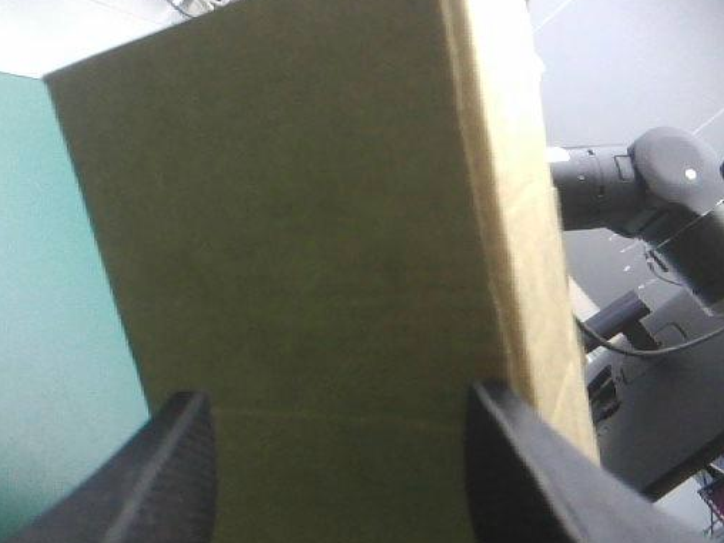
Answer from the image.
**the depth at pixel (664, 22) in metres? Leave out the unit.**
1.93

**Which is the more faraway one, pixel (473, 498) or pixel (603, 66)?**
pixel (603, 66)

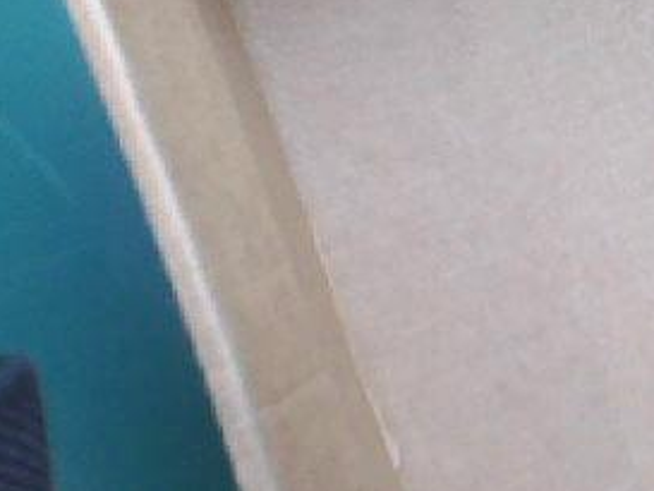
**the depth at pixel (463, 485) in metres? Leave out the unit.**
0.25

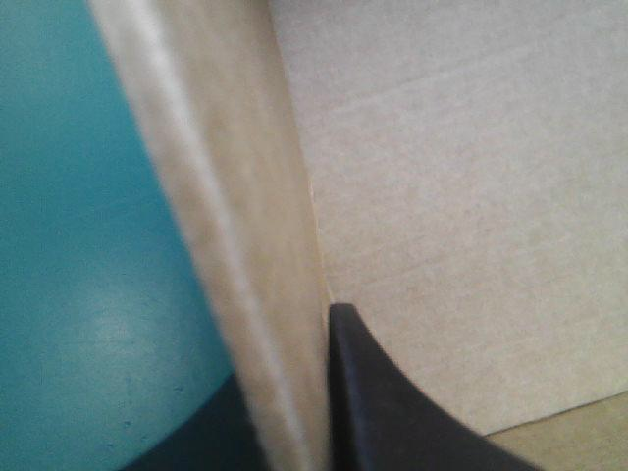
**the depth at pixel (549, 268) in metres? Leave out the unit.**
0.21

